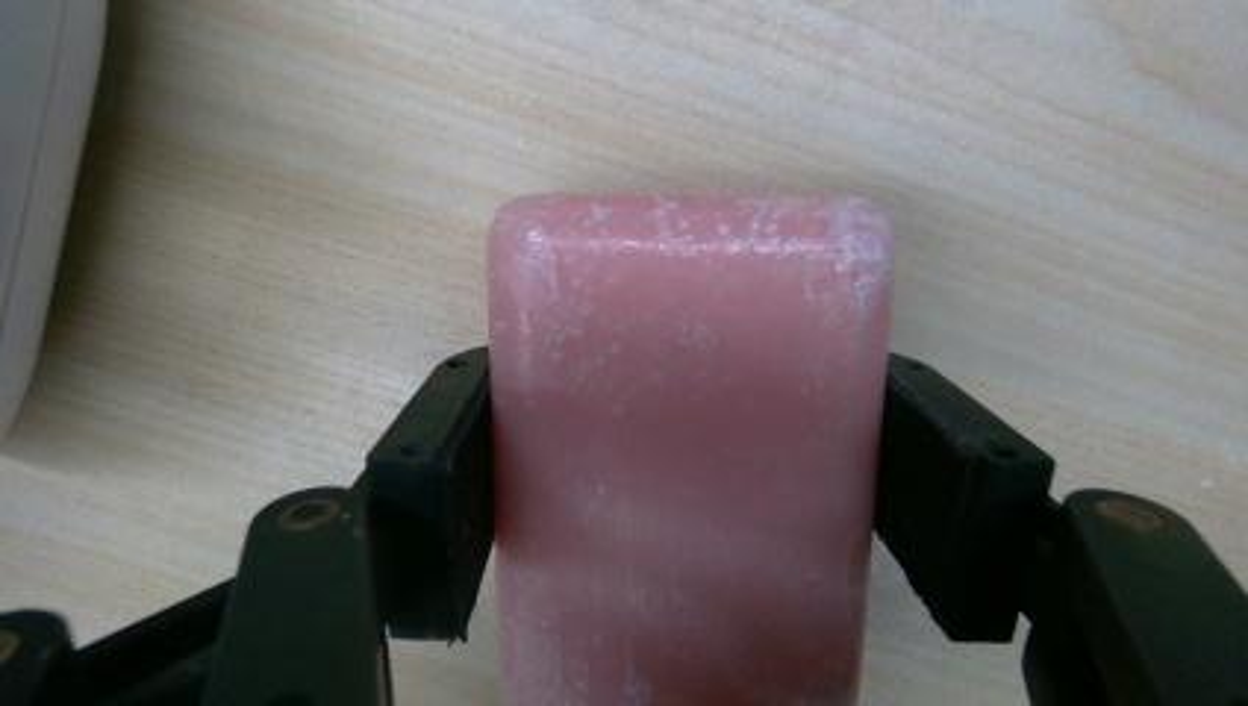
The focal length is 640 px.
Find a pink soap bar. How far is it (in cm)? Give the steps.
Position in the image: (690, 307)
Opposite edges: (498, 450), (875, 450)
Size in pixels = 875 - 498 = 377 px
True size ~ 4.4 cm
Distance from the camera = focal length * true size / size in pixels = 640 * 4.4 / 377 = 7.5 cm
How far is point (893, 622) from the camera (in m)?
0.116
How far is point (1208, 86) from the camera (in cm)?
9.9
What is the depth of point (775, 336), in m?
0.069
